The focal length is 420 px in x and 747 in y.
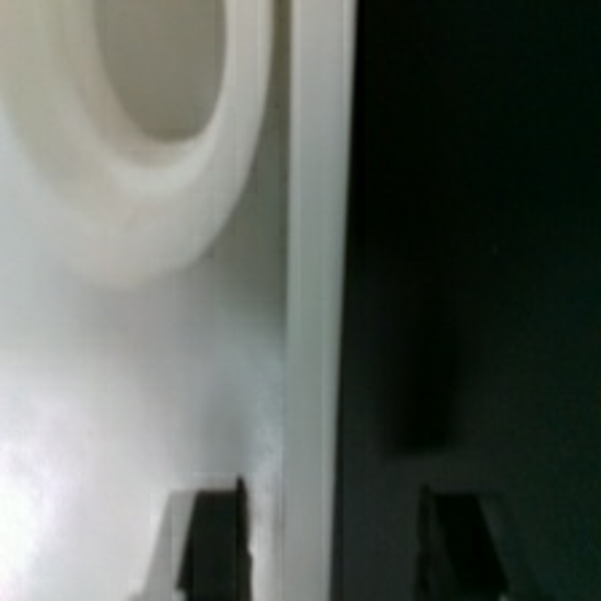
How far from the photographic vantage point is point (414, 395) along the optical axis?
95mm

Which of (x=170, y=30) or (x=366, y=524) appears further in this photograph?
(x=366, y=524)

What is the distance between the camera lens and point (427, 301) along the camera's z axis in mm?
91

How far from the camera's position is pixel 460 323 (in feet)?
0.303

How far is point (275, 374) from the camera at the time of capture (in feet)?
0.299

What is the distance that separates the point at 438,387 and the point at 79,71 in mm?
81

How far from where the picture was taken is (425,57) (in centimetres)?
8.1

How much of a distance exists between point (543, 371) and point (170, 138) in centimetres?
8.5

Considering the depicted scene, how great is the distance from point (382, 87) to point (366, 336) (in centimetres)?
2.9

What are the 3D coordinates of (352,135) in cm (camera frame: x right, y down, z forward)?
(0.9, -1.8, 8.3)

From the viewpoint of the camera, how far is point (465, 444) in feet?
0.323

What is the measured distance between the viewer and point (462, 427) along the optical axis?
0.097 m

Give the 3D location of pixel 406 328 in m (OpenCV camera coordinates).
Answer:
(0.022, 0.004, 0.092)

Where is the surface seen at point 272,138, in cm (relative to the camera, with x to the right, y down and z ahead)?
(-0.6, -1.7, 8.1)

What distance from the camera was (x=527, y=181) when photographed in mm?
86

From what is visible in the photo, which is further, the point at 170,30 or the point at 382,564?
the point at 382,564

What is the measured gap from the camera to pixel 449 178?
0.086 meters

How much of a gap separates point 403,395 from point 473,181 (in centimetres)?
3.0

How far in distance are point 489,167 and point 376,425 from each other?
39 mm

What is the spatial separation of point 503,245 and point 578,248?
0.054 feet
